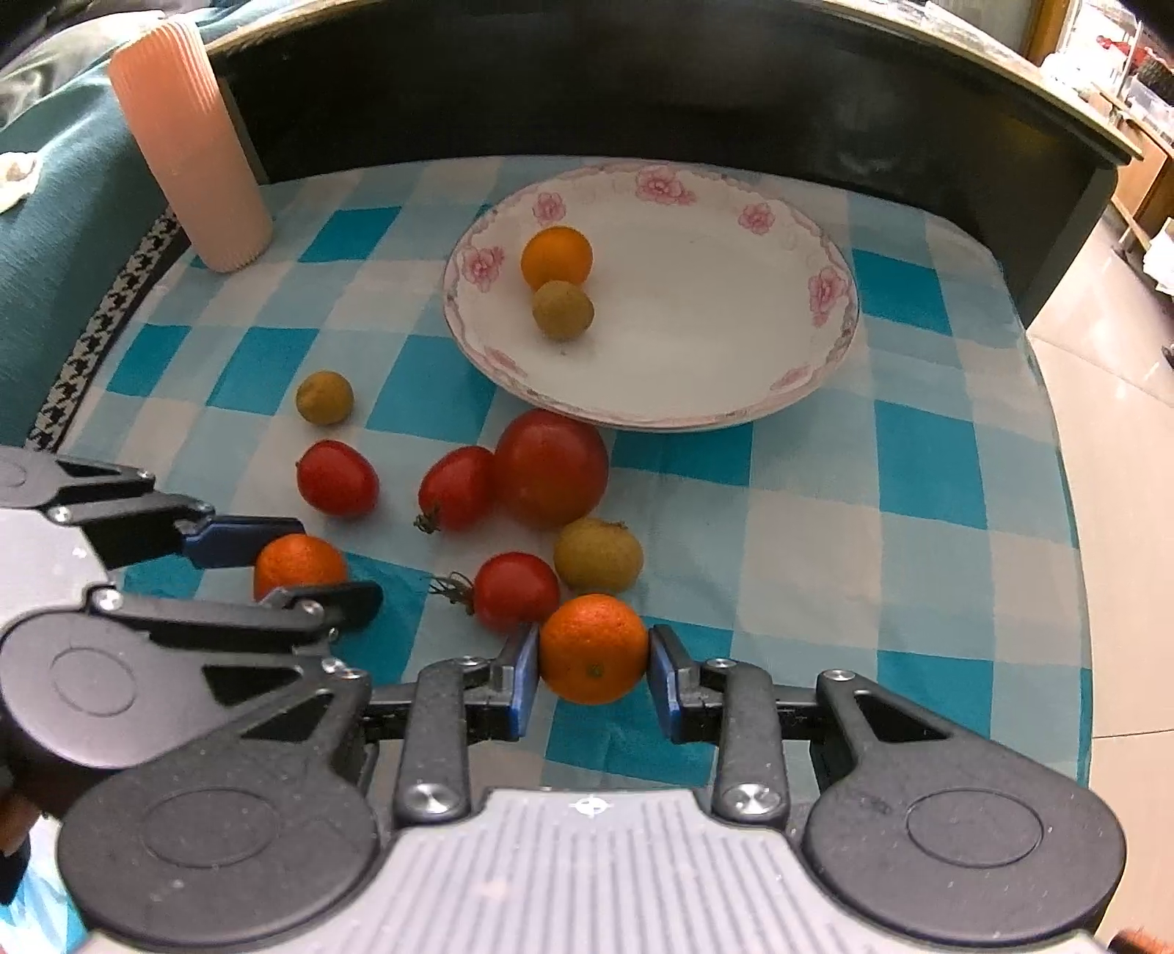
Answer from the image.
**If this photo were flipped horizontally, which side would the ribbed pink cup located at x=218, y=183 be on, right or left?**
Right

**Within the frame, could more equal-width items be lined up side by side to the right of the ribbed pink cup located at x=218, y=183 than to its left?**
Yes

